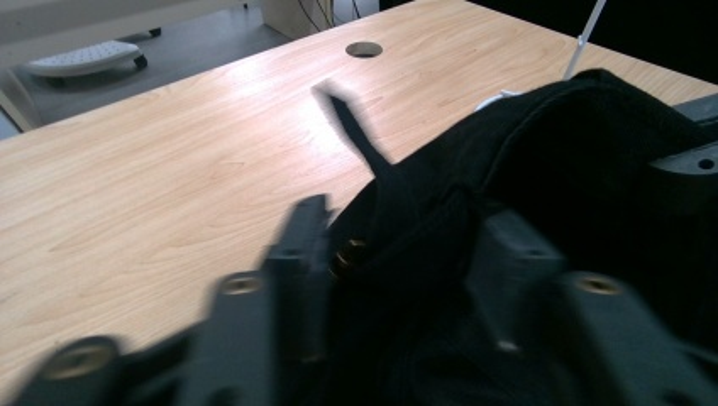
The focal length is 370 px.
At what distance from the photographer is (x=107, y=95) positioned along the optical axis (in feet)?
4.79

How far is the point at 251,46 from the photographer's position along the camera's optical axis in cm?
175.1

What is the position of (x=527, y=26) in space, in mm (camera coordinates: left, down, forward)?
(-248, -261, 538)

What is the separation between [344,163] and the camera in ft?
1.10

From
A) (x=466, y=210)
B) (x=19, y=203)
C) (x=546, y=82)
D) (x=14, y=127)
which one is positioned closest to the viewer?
(x=466, y=210)

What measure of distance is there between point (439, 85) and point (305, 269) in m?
0.39

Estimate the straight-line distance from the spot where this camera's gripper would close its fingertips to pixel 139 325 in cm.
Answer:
20.2

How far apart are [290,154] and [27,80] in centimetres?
183.6

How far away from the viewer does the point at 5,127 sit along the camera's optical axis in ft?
3.45

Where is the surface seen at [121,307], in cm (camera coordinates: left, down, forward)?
(15.7, 6.8, 24.0)

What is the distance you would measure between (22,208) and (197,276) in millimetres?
176

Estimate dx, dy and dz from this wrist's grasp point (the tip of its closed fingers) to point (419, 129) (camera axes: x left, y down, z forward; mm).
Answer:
(-50, -81, 255)

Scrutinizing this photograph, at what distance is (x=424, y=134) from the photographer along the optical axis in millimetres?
362

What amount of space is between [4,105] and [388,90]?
1224 millimetres

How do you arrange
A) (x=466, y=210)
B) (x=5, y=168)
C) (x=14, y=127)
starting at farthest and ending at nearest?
(x=14, y=127) > (x=5, y=168) > (x=466, y=210)

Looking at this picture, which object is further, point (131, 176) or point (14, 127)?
point (14, 127)

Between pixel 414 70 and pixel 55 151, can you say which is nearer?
pixel 55 151

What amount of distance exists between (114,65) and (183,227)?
65.28 inches

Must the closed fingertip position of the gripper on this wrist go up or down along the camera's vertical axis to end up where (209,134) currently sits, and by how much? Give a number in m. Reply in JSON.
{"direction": "up", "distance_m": 0.076}

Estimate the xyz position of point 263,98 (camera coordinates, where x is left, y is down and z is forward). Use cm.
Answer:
(10.7, -11.7, 41.0)

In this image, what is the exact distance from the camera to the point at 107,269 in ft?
0.85

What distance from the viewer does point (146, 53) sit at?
1.70 metres

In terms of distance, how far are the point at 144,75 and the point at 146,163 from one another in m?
1.52

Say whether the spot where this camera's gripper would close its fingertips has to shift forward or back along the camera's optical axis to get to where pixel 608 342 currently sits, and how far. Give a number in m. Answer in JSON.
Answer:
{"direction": "back", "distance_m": 0.060}

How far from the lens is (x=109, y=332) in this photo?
227 millimetres

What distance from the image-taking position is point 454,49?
0.49m

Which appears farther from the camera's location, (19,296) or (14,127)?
(14,127)
